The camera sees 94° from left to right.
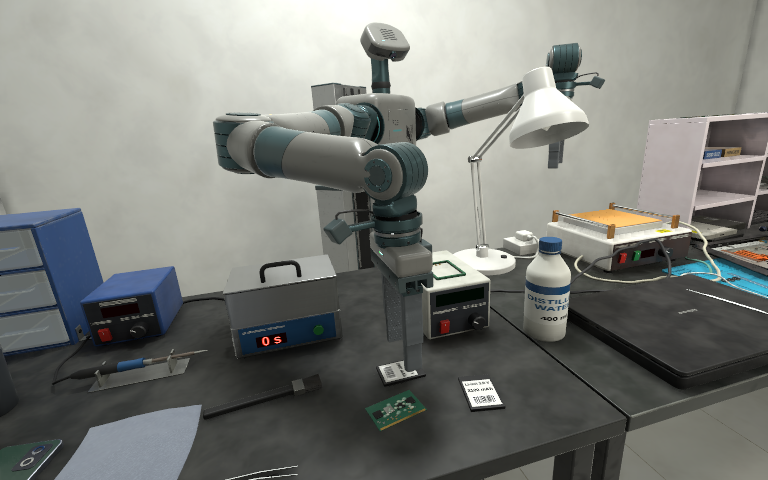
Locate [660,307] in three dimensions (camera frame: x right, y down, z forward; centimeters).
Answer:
(48.9, 11.9, 63.8)

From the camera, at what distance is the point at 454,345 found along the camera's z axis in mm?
615

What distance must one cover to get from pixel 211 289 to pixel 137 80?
976mm

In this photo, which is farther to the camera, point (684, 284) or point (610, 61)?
point (610, 61)

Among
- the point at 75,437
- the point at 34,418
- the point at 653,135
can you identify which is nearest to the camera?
the point at 75,437

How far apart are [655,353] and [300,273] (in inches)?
21.75

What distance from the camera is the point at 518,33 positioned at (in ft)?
6.19

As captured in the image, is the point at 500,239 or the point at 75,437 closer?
the point at 75,437

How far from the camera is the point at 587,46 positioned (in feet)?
6.60

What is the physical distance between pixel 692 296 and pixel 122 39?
2.03 metres

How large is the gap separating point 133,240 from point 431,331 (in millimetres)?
1617

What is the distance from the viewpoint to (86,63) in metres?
1.45

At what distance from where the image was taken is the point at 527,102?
0.66 metres

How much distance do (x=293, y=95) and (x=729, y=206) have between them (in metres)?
1.71

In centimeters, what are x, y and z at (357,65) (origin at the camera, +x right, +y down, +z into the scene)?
(-12.6, -83.1, 171.8)

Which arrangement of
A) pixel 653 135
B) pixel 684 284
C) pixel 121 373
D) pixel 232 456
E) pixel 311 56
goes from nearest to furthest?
pixel 232 456
pixel 121 373
pixel 684 284
pixel 653 135
pixel 311 56

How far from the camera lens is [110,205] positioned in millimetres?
1596

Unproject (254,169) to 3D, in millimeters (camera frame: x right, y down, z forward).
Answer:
(-201, -110, 560)

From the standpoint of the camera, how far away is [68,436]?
0.47 metres

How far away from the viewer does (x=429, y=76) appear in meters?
1.82

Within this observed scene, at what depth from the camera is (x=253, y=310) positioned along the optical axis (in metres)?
0.60

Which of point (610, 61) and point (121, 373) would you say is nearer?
point (121, 373)

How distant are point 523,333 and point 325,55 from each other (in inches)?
60.57
